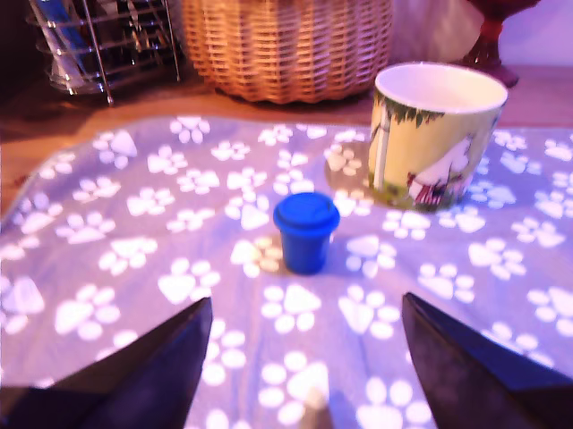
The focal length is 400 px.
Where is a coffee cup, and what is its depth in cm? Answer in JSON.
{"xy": [434, 133], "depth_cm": 24.1}
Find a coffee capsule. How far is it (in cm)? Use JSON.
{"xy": [307, 231], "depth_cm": 20.8}
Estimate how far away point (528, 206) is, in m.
0.285
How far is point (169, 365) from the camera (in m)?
0.096
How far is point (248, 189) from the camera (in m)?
0.301
